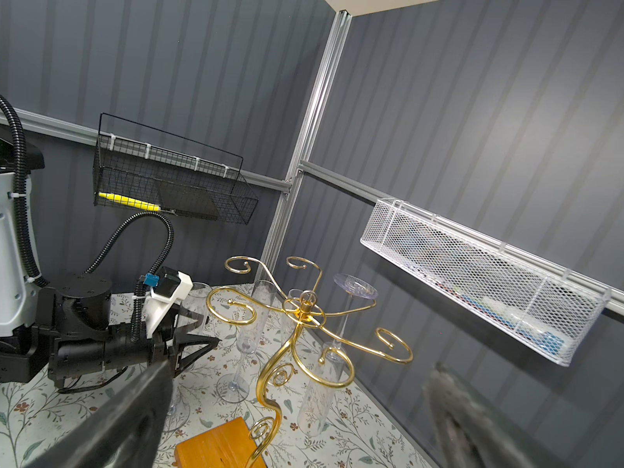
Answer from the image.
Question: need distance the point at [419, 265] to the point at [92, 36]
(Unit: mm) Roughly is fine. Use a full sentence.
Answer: Between the point at [419, 265] and the point at [92, 36], the distance is 815 mm.

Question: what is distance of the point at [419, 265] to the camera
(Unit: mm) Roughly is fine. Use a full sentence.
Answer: Measured from the camera, the point at [419, 265] is 566 mm away.

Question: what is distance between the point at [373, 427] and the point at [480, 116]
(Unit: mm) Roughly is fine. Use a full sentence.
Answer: Measured in 3D, the distance from the point at [373, 427] to the point at [480, 116] is 700 mm.

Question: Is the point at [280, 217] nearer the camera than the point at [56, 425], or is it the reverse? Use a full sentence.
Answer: Between the point at [280, 217] and the point at [56, 425], the one that comes first in depth is the point at [56, 425].

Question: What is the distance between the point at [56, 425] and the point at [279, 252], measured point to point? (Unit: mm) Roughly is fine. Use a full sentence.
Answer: Taking depth into account, the point at [56, 425] and the point at [279, 252] are 746 mm apart.

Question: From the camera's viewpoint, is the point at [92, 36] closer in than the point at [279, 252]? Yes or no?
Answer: Yes.

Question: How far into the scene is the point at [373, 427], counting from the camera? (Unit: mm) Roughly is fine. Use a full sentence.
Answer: Seen from the camera, the point at [373, 427] lies at a depth of 621 mm.

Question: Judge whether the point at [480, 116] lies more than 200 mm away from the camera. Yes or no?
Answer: Yes.

